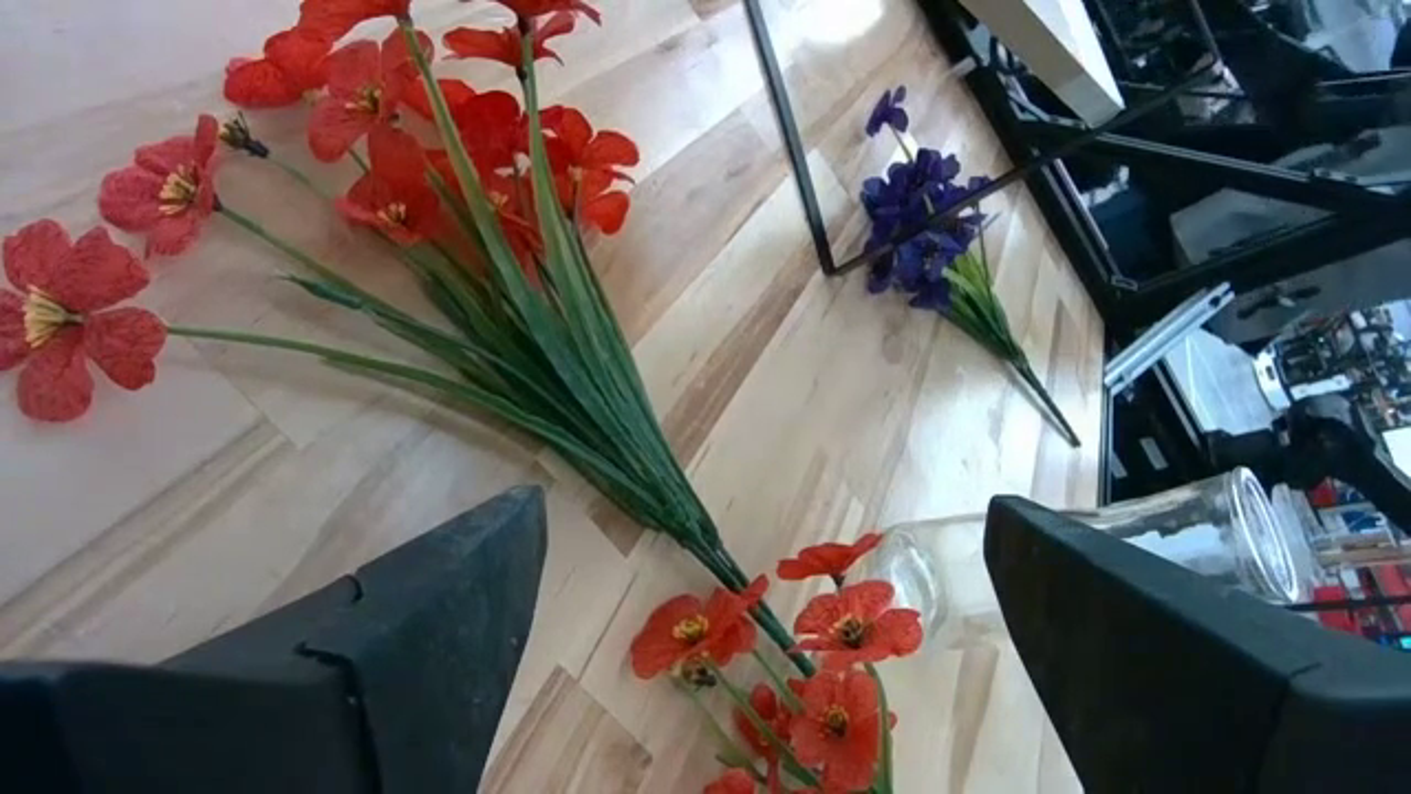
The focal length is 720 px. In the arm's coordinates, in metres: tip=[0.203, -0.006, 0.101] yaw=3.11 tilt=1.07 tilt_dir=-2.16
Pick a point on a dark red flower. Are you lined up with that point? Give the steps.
Dark red flower: at (71, 276)
Going straight down, the gripper lands at: (444, 630)
Offset right in the image ≈ -0.095 m
Offset up in the image ≈ 0.051 m
Image right, in the arm's axes = (cos(yaw), sin(yaw)) = (cos(3.11), sin(3.11)) = (-1.000, 0.032)
Image up, in the arm's axes = (-sin(yaw), cos(yaw)) = (-0.032, -1.000)
Move = offset right * image right + offset up * image up = -0.095 * (-1.000, 0.032) + 0.051 * (-0.032, -1.000) = (0.093, -0.054) m
Target = tip + move = (0.203, -0.006) + (0.093, -0.054) = (0.296, -0.060) m
Distance to move = sqrt(0.093^2 + (-0.054)^2) = 0.108 m
Lined up (within 0.02 m)? 0.108 >= 0.02, so no
